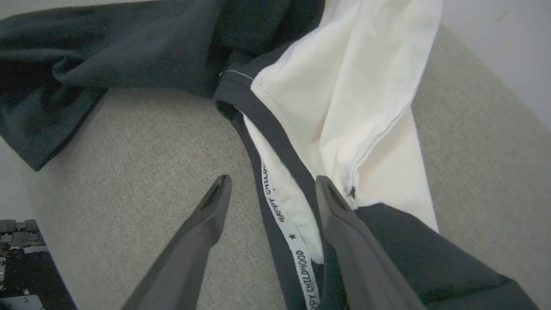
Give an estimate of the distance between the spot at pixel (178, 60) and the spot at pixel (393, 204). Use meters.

0.160 meters.

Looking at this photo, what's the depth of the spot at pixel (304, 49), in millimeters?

121 millimeters.

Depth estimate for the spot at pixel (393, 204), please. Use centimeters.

12.8 centimeters.

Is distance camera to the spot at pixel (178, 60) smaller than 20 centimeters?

Yes.

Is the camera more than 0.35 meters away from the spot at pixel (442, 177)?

No.

